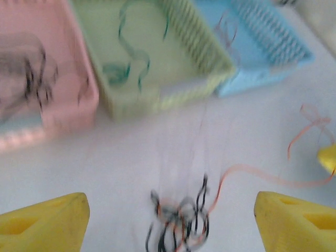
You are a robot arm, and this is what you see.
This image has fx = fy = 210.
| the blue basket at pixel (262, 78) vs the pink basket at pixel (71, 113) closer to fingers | The pink basket |
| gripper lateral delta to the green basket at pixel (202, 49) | 5.9 cm to the right |
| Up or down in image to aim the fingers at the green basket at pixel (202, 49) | Up |
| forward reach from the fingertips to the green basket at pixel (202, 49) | 33.8 cm |
